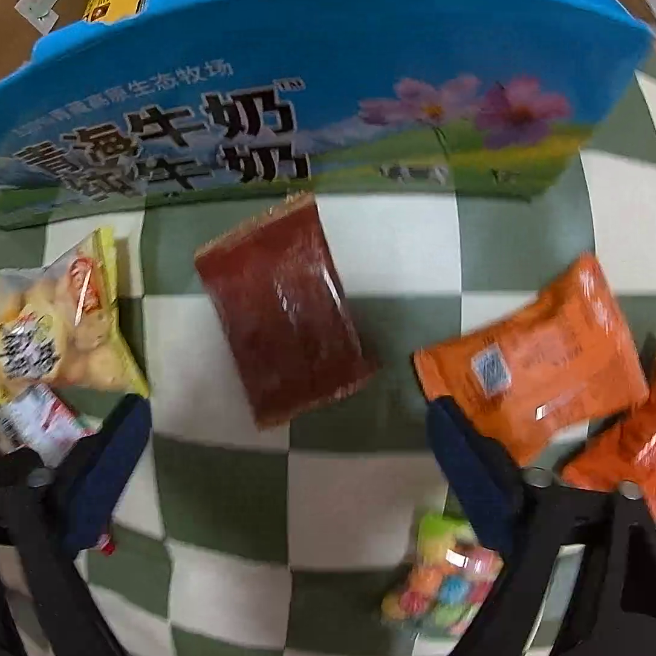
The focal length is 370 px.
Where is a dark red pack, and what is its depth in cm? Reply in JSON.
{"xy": [283, 315], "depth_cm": 16.3}
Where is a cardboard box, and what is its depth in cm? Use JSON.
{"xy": [265, 127], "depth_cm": 11.8}
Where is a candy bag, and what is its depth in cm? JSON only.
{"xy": [441, 580], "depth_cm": 13.0}
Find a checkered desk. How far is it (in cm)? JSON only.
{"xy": [410, 261], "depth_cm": 16.0}
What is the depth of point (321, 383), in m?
0.16
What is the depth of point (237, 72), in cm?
9.0
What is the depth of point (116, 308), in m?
0.19
